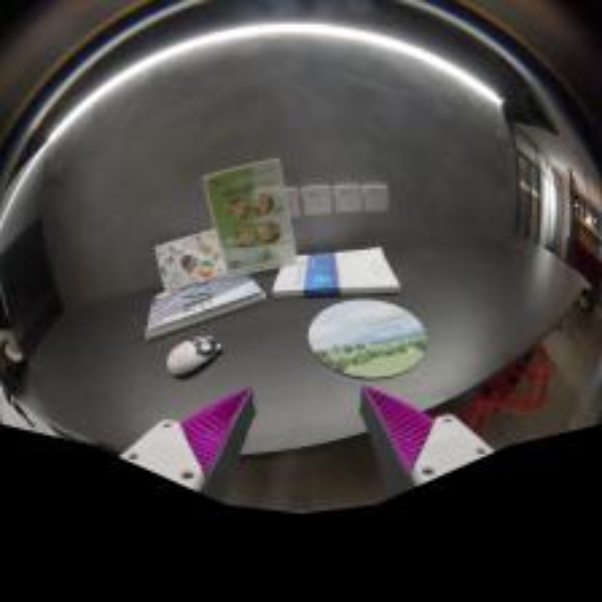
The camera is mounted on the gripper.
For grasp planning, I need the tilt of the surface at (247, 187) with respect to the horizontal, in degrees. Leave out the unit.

89

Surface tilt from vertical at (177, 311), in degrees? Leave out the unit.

87

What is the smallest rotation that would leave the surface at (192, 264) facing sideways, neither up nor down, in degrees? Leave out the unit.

16

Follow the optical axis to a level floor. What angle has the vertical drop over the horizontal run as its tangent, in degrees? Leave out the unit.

30

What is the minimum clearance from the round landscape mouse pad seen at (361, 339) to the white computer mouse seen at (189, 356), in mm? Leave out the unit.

157

